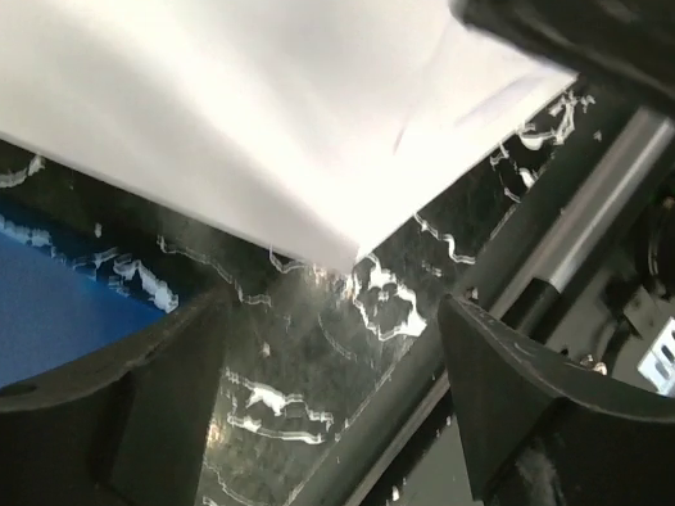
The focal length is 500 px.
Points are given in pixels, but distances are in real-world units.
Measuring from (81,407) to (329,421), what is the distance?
6.18 inches

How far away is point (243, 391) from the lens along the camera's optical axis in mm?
193

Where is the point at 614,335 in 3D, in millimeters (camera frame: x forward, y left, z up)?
(256, -143, -43)

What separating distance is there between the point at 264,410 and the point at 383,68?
0.457ft

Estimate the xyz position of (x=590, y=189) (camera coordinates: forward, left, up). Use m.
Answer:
(0.245, -0.126, 0.032)

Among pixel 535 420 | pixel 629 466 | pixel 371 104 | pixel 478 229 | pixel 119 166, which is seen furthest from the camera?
pixel 478 229

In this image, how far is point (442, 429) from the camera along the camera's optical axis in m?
0.23

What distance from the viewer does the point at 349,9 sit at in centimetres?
17.7

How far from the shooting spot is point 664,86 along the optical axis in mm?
63

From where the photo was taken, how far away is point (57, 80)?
147 millimetres

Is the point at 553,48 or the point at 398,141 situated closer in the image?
the point at 553,48

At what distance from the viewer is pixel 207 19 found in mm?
159

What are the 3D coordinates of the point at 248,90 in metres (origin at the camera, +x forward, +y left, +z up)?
(0.169, 0.030, 0.055)

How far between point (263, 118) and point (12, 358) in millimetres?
112

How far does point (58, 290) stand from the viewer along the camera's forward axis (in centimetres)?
15.9

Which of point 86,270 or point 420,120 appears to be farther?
point 420,120

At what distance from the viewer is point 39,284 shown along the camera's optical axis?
0.16 metres

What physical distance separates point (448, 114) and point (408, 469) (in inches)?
6.29

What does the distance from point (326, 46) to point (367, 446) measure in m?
0.17

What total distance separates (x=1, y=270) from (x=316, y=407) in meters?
0.12

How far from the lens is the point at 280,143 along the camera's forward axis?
0.18 metres

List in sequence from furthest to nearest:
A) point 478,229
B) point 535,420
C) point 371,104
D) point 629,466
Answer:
1. point 478,229
2. point 371,104
3. point 535,420
4. point 629,466

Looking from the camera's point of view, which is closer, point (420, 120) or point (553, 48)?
point (553, 48)
